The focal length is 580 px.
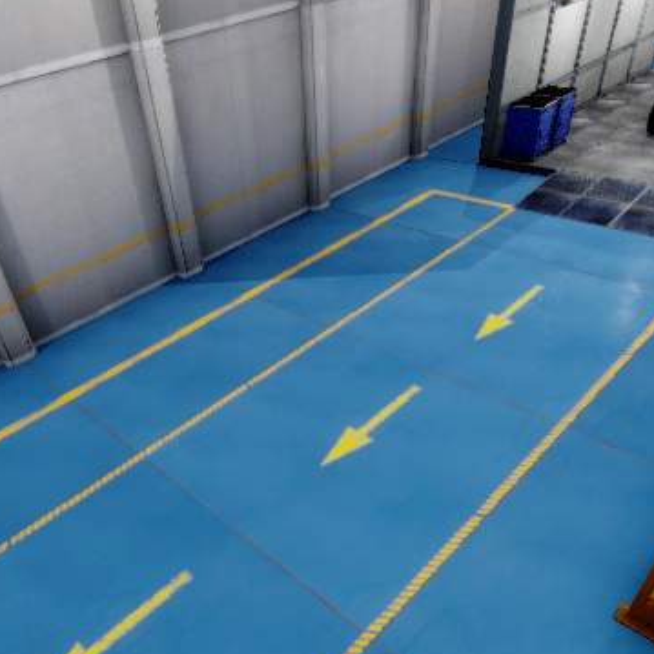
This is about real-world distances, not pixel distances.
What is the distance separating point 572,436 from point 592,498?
40.9 inches

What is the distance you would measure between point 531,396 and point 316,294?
4.36 metres

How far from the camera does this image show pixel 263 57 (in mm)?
12160

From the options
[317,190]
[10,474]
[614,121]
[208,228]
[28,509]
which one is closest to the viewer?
[28,509]

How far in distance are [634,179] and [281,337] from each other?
9108 millimetres

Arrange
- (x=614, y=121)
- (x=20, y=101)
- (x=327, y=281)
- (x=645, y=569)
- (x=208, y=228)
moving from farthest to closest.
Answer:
(x=614, y=121) → (x=208, y=228) → (x=327, y=281) → (x=20, y=101) → (x=645, y=569)

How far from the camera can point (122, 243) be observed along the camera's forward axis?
1082 centimetres

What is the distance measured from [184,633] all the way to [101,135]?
807cm

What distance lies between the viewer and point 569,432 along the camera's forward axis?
7.78 meters

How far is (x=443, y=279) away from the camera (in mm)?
11363

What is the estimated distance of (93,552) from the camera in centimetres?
620

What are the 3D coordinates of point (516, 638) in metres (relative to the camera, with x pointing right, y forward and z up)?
(1.78, 5.38, -2.97)

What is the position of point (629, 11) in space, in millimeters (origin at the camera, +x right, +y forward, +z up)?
(8295, 19387, 8588)

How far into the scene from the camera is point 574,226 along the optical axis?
12.9m

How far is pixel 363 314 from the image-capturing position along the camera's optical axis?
10464mm

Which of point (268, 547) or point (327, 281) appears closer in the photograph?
point (268, 547)

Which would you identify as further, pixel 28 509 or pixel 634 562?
pixel 28 509

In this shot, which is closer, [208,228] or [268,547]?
[268,547]

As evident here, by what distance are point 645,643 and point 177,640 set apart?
173 inches

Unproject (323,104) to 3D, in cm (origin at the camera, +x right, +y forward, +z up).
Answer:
(-20, 1352, 461)

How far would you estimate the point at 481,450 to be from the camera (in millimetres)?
7532

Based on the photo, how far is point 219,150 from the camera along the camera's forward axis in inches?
471

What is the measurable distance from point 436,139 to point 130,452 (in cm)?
1344
